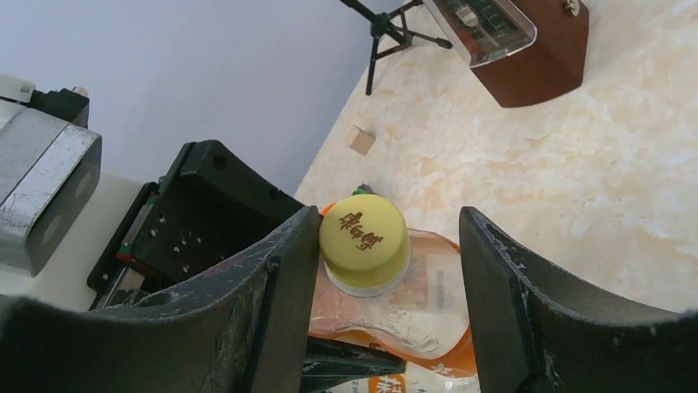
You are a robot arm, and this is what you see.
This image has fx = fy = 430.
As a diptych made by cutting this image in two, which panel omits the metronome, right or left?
Left.
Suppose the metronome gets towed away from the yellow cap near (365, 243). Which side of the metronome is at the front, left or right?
Right.
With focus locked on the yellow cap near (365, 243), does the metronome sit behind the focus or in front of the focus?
Behind the focus.
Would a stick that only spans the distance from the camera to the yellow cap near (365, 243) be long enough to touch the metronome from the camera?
No.
